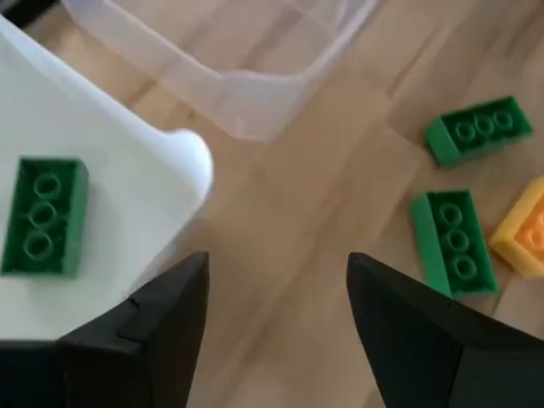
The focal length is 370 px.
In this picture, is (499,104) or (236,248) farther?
(499,104)

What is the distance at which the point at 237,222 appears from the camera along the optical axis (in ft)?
0.749

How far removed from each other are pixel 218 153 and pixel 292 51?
0.101m

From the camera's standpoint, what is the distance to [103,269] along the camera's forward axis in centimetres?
20.4

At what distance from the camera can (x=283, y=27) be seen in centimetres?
28.0

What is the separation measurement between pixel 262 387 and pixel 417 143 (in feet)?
0.632

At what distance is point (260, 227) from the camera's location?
9.05 inches

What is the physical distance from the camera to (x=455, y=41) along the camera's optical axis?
304 mm

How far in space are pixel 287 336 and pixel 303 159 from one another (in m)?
0.113

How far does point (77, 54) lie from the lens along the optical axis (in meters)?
0.246

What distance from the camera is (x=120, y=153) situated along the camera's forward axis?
8.89 inches

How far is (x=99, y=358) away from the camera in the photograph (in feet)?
0.137

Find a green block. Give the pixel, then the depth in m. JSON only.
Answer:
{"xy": [42, 215], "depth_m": 0.190}

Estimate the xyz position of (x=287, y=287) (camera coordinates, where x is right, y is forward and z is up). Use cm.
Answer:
(0.9, 22.1, -5.0)

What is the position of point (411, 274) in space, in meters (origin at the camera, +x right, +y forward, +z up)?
(0.088, 0.236, -0.045)

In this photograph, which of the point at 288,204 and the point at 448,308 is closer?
the point at 448,308

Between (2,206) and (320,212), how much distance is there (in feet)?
0.628

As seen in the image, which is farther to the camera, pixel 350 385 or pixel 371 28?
pixel 371 28
